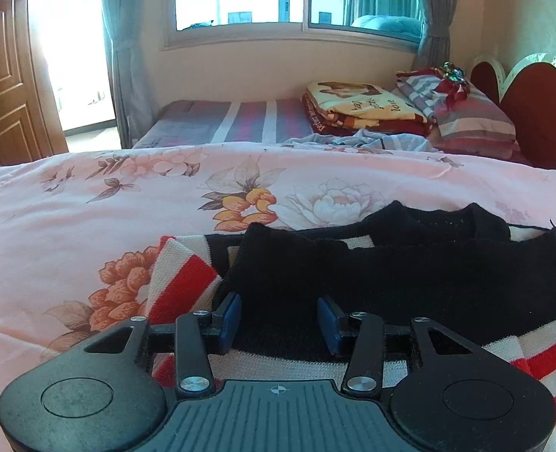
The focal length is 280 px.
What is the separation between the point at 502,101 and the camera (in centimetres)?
116.4

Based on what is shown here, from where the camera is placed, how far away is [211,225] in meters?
0.240

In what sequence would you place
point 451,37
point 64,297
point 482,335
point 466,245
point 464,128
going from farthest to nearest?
point 451,37 > point 464,128 > point 466,245 > point 64,297 > point 482,335

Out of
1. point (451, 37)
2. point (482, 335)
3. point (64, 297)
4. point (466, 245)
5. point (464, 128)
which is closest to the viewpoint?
point (482, 335)

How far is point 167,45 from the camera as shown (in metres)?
1.406

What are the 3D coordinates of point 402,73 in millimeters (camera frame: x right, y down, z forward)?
(719, -892, 1370)

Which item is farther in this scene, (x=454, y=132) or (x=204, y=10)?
(x=204, y=10)

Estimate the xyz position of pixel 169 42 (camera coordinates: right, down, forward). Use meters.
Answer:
(-0.667, -1.139, 1.400)

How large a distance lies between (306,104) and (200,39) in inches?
30.90

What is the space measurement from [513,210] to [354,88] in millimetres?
1337

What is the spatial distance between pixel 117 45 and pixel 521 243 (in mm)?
1899

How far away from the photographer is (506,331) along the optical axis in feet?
0.465

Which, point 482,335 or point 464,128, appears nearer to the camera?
point 482,335

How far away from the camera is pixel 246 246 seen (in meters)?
0.181

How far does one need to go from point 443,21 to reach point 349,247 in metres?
1.882

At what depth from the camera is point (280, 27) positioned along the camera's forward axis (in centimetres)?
139.1

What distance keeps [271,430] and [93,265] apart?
8.64 inches

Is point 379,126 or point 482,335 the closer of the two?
point 482,335

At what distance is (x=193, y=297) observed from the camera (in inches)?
6.04

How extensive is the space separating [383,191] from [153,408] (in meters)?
0.276

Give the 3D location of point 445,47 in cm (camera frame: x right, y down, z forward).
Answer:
(104.5, -113.4, 130.0)

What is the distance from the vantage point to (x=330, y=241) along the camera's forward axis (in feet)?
0.646

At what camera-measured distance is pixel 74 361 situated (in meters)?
0.058
